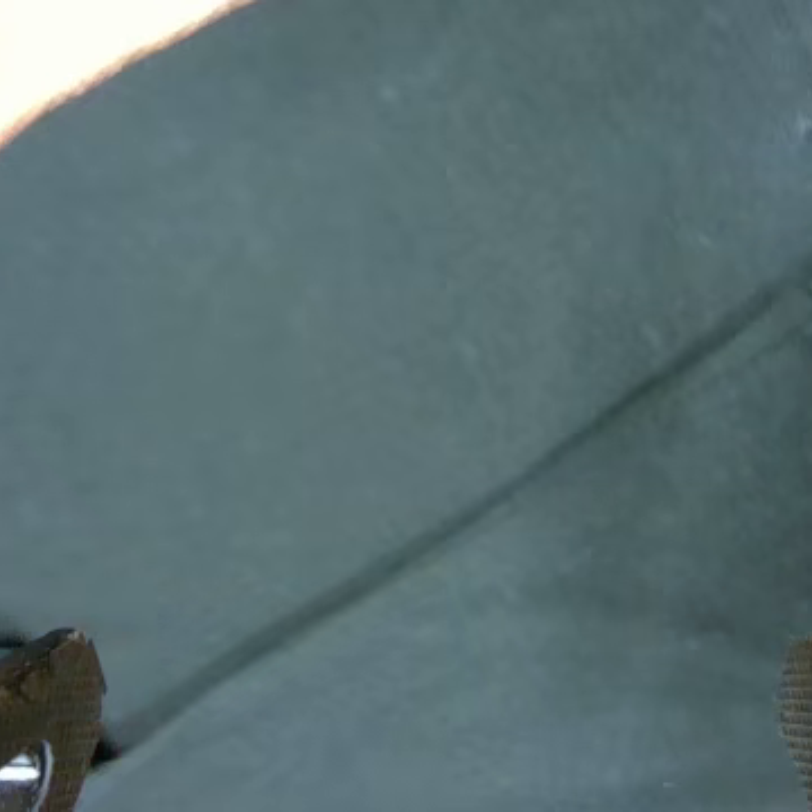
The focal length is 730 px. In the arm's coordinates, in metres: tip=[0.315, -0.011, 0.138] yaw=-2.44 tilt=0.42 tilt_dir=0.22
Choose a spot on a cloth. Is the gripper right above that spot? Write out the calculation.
Cloth: at (443, 373)
Where the gripper would land: (618, 411)
Gap right in the picture ~ -0.059 m
Gap up in the picture ~ 0.007 m
Picture right, in the arm's axes = (cos(yaw), sin(yaw)) = (cos(-2.44), sin(-2.44)) = (-0.764, -0.645)
Picture up, in the arm's axes = (-sin(yaw), cos(yaw)) = (0.645, -0.764)
Move = gap right * picture right + gap up * picture up = -0.059 * (-0.764, -0.645) + 0.007 * (0.645, -0.764) = (0.050, 0.033) m
Goal = tip + move = (0.315, -0.011) + (0.050, 0.033) = (0.365, 0.022) m
Length of the move = sqrt(0.050**2 + 0.033**2) = 0.060 m
Lined up (within 0.02 m)? 0.060 >= 0.02, so no
